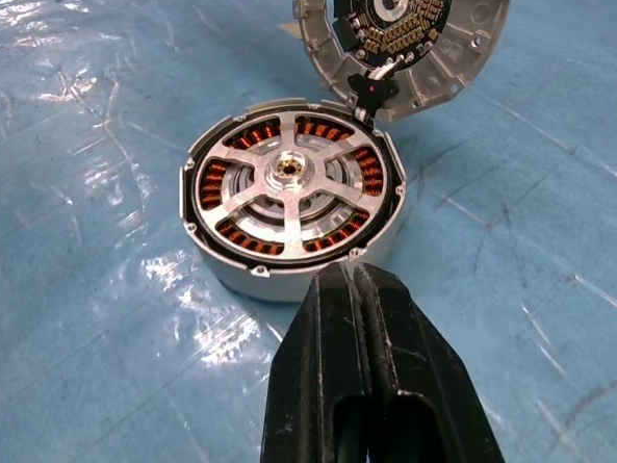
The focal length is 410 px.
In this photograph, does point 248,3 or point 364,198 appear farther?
point 248,3

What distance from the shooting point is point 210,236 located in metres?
0.159

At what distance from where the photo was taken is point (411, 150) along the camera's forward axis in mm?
219

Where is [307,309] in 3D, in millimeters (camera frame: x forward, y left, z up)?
(81, 0, -15)

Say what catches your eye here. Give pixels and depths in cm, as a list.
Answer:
- spoked rotor (289, 172): 17.6 cm

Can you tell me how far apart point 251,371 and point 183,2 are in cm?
30.5

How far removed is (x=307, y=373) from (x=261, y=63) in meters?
0.249

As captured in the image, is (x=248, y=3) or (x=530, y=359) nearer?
(x=530, y=359)

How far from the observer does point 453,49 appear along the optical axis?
15.2cm

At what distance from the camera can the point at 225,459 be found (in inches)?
5.80

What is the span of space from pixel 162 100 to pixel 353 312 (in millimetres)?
231

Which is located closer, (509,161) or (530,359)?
(530,359)

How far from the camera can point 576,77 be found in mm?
241

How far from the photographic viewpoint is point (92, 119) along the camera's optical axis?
0.837ft

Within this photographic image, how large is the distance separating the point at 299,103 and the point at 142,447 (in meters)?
0.160

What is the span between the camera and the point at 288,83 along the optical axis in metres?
0.258

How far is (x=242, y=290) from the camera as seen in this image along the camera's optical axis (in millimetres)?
168

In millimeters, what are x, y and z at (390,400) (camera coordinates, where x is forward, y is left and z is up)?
(61, -12, -25)
